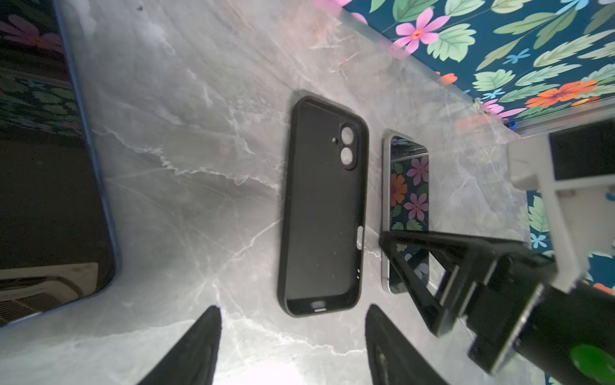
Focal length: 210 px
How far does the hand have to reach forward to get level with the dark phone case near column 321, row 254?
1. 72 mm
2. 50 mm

1. 72 mm

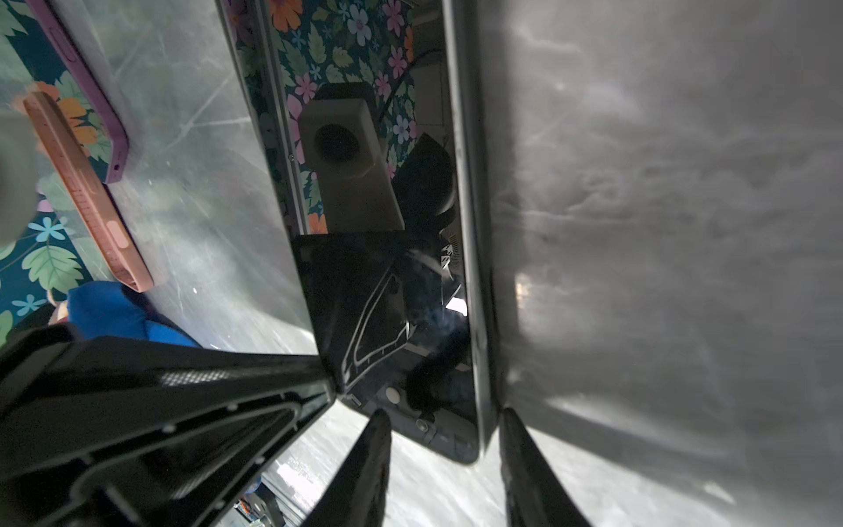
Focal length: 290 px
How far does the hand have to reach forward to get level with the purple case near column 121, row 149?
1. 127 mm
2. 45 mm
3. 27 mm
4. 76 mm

1. 127 mm

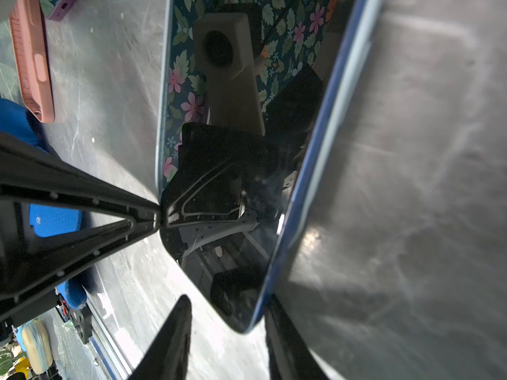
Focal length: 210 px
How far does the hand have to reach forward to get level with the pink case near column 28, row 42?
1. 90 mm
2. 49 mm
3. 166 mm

3. 166 mm

